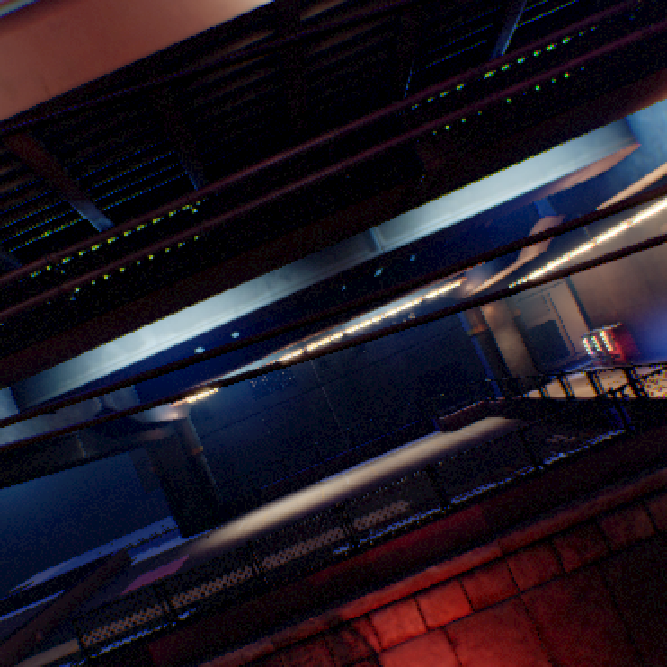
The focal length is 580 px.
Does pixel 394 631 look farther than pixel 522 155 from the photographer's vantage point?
Yes

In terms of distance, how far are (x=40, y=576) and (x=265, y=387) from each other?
2737 centimetres

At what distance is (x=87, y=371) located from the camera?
14.7m

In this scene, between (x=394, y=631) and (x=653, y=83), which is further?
(x=394, y=631)

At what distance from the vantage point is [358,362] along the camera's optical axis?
49.0 metres

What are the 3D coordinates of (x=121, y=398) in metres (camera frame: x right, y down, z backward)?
(-8.90, 2.76, -23.15)

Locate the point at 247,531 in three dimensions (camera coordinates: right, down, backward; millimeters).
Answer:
(-4487, 10187, -28485)

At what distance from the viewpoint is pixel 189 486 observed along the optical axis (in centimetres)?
3474

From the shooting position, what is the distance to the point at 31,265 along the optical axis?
9219mm

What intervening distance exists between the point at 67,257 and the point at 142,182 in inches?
69.7

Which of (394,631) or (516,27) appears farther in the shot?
(394,631)

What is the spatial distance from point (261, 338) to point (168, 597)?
1386 centimetres

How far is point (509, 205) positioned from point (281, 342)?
12.6m

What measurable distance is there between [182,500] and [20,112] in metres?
31.7

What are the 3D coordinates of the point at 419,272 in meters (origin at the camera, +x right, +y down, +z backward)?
(3.80, -2.66, -26.89)

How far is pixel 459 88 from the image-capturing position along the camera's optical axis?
10252mm

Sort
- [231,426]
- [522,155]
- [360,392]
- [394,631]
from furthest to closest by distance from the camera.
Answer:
[360,392], [231,426], [394,631], [522,155]

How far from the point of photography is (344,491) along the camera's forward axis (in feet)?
93.3

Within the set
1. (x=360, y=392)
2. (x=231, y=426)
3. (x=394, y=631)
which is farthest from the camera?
(x=360, y=392)

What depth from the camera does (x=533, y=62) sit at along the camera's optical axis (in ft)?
34.0

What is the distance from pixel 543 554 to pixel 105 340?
11446mm

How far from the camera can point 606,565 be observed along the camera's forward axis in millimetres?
14286

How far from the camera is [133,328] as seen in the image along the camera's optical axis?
37.2 ft
